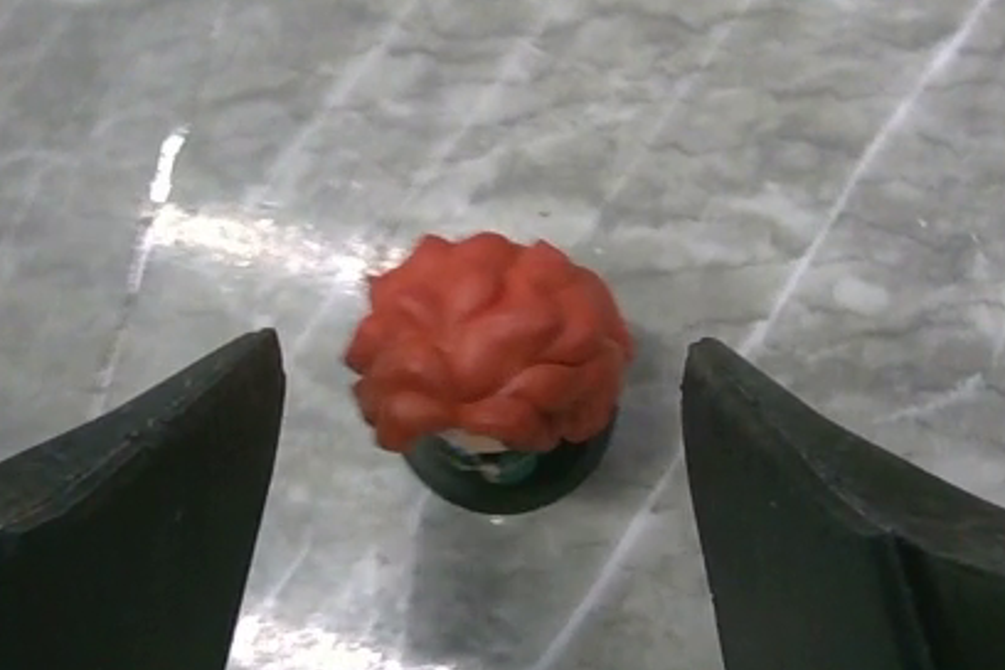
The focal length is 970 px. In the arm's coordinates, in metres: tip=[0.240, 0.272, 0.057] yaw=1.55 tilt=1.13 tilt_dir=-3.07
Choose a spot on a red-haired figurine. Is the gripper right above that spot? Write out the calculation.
Red-haired figurine: pixel (491, 360)
Where the gripper would land: (474, 364)
Error right in the image ~ 0.004 m
Error up in the image ~ -0.001 m
Image right, in the arm's axes = (cos(yaw), sin(yaw)) = (cos(1.55), sin(1.55)) = (0.021, 1.000)
Image up, in the arm's axes = (-sin(yaw), cos(yaw)) = (-1.000, 0.021)
Move = error right * image right + error up * image up = 0.004 * (0.021, 1.000) + (-0.001) * (-1.000, 0.021) = (0.001, 0.004) m
New position = tip + move = (0.240, 0.272) + (0.001, 0.004) = (0.241, 0.276) m
Length of the move = sqrt(0.001**2 + 0.004**2) = 0.004 m
Lined up (within 0.02 m)? 0.004 < 0.02, so yes
